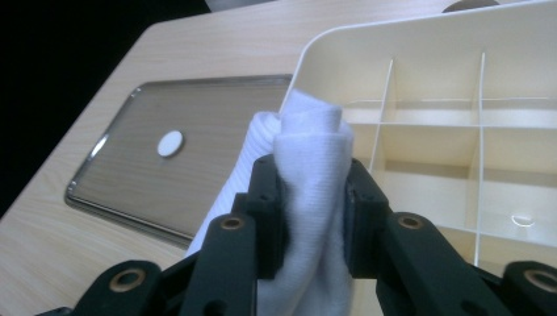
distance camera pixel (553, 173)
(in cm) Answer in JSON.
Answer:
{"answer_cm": 18.1}
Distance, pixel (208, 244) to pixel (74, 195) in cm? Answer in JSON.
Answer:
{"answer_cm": 41.0}
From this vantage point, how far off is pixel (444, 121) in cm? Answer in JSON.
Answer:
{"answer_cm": 22.8}
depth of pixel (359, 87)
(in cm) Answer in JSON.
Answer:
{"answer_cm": 25.6}
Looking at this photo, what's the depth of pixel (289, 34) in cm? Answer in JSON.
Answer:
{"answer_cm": 37.0}
